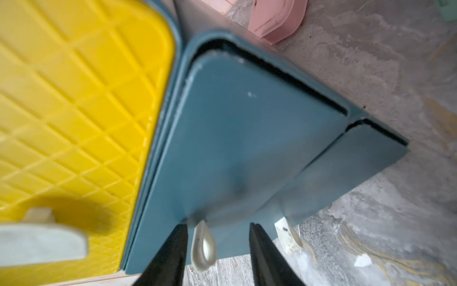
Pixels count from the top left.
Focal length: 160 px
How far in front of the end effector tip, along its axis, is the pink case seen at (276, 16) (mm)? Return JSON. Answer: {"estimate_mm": 181}
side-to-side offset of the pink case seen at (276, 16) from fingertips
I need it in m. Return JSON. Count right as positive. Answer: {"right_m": 0.070}
